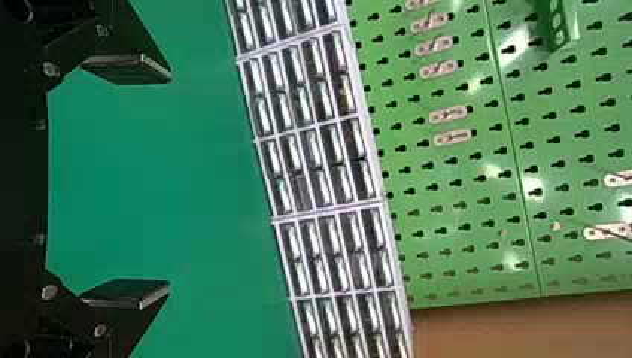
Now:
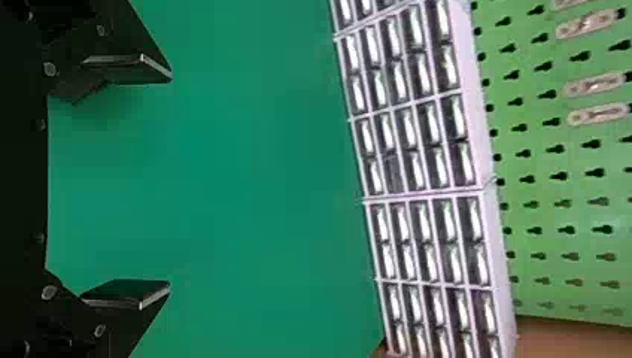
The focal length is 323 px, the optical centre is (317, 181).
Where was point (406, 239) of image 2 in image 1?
[317, 254]
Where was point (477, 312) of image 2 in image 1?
[384, 312]
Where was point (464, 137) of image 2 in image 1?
[363, 156]
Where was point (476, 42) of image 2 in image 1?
[362, 75]
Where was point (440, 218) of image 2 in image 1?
[347, 230]
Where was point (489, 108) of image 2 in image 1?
[376, 131]
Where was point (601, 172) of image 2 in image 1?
[459, 182]
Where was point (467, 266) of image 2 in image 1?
[373, 271]
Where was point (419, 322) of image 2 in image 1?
[335, 334]
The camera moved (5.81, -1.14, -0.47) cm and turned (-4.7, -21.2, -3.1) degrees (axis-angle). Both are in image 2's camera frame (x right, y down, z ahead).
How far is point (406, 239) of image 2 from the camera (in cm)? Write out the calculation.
Match in image 1: (317, 254)
Lens distortion: small
Without the rotation = (317, 254) rotated by (4.7, 21.2, 3.1) degrees = (438, 234)
Shift in x = 438 - 406 = 32 px
Pixels from centre = 438 - 317 = 121 px
Depth = (focal length × move right - pixels from centre × move ahead) / shift = (323 × 5.81 - 121 × (-0.47)) / 32 = (1876.63 - (-56.87)) / 32 = 1933.5 / 32 = 60.4 cm
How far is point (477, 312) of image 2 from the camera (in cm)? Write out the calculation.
Match in image 1: (384, 312)
Lens distortion: small
Without the rotation = (384, 312) rotated by (4.7, 21.2, 3.1) degrees = (513, 307)
Shift in x = 513 - 477 = 36 px
Pixels from centre = 513 - 317 = 196 px
Depth = (focal length × move right - pixels from centre × move ahead) / shift = (323 × 5.81 - 196 × (-0.47)) / 36 = (1876.63 - (-92.12)) / 36 = 1968.75 / 36 = 54.7 cm
